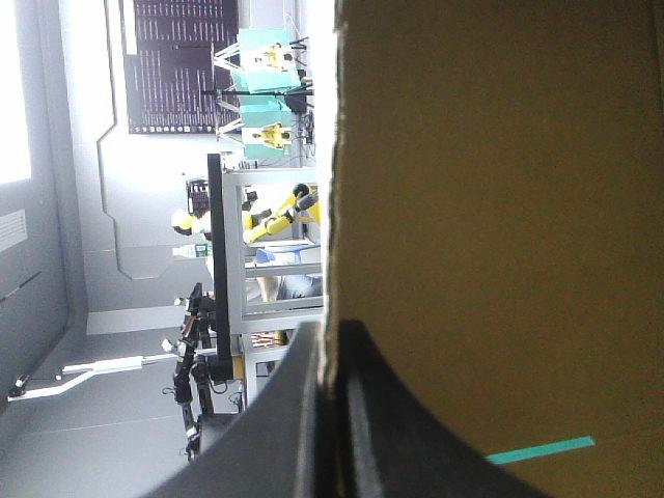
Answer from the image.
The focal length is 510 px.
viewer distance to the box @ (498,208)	6.2 inches
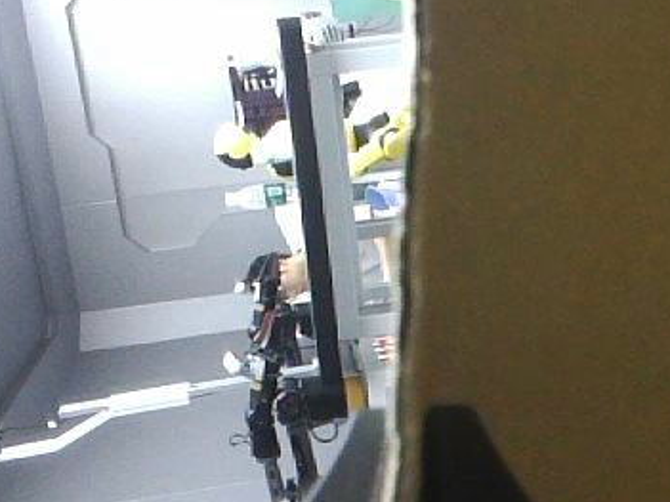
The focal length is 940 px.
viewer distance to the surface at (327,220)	70.5 inches
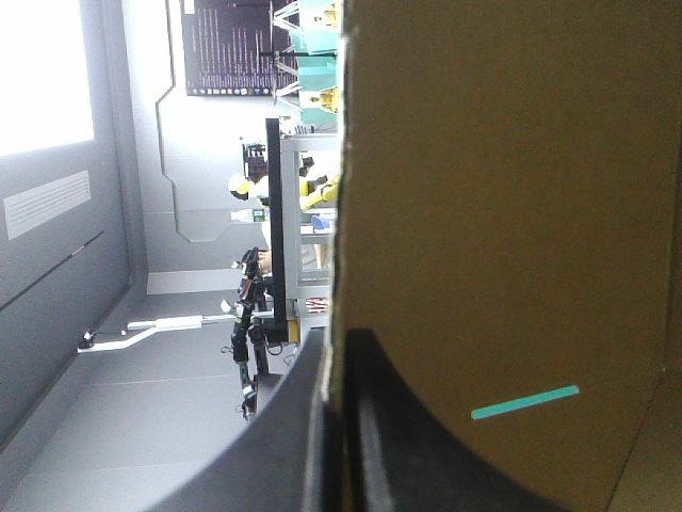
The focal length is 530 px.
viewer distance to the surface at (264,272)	86.8 inches
